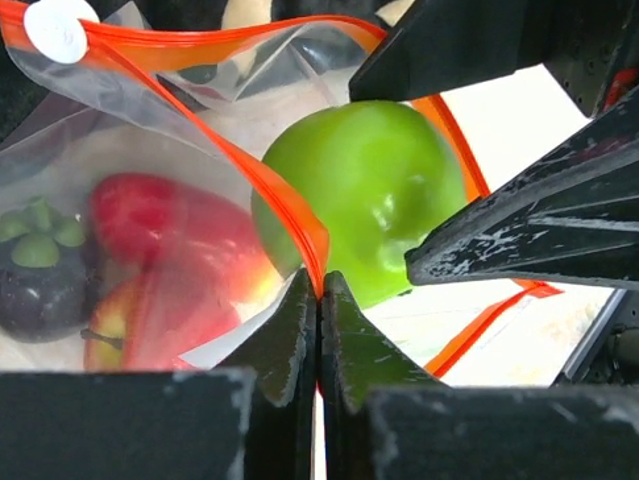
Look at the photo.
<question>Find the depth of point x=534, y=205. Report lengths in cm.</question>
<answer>12.3</answer>
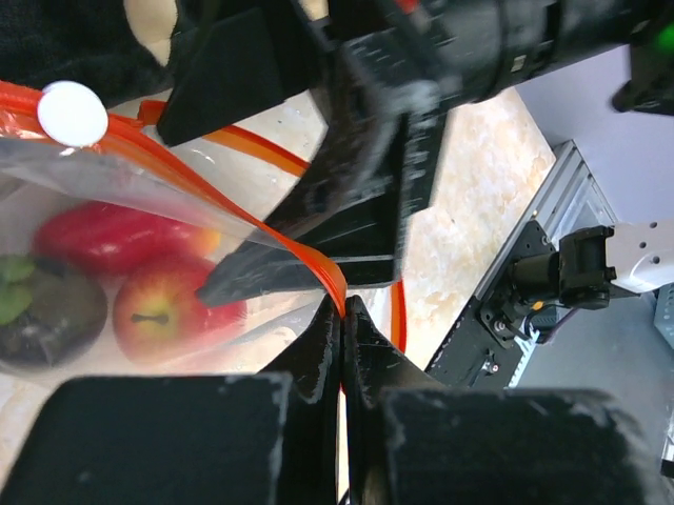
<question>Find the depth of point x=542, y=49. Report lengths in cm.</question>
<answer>14.9</answer>
